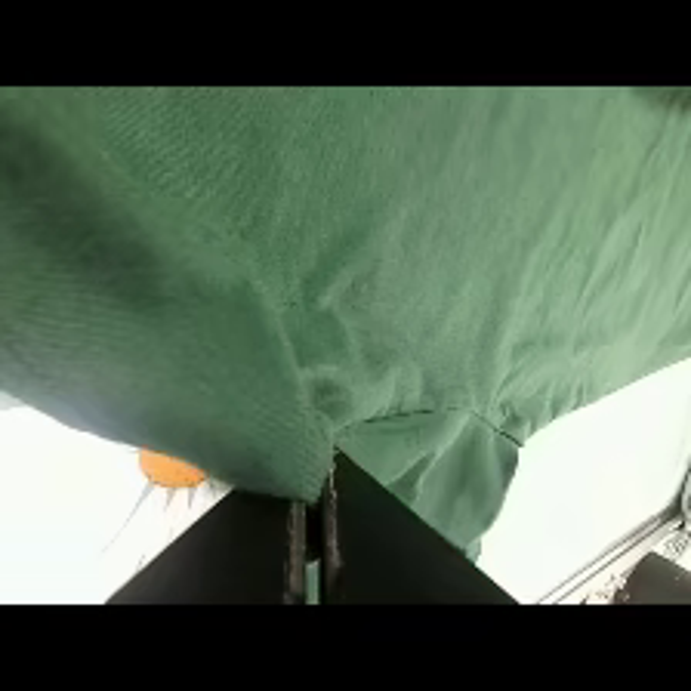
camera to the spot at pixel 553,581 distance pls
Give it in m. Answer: 0.510
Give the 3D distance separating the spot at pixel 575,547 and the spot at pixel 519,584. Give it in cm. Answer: 8.2
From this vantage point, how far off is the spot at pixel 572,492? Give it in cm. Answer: 46.0
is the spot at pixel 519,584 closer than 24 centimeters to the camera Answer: no
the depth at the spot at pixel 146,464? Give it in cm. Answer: 18.8
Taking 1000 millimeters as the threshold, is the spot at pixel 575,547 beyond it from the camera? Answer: no
